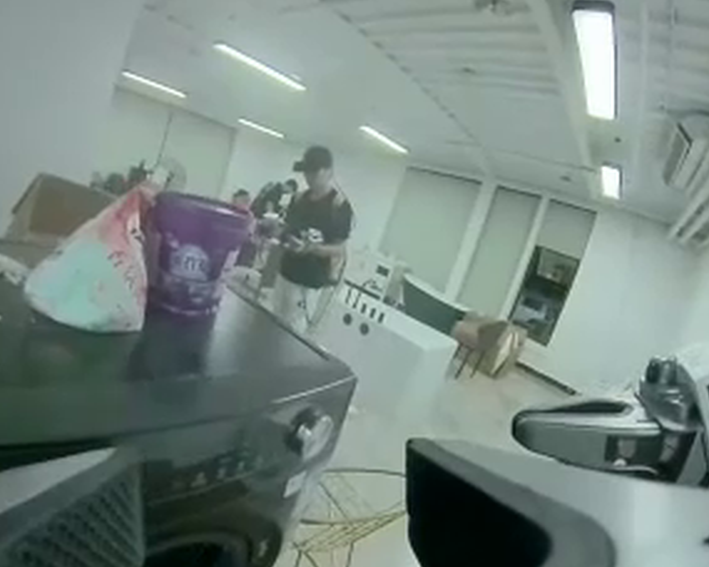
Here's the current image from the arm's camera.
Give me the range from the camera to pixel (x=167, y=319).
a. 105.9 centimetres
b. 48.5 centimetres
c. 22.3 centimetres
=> b.
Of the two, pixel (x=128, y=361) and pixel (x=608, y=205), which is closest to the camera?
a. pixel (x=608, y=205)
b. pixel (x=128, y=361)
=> b.
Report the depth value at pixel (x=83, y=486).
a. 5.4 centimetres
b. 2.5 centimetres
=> a.
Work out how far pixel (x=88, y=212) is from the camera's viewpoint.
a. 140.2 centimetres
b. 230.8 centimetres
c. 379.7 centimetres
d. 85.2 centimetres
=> d.
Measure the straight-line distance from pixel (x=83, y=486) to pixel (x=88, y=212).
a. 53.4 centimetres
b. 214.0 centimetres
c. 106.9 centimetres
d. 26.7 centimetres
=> c.
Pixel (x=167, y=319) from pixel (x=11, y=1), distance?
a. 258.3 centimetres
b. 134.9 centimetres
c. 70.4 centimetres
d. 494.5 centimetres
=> b.
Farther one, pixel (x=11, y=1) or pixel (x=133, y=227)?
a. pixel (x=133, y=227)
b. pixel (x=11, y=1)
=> b.
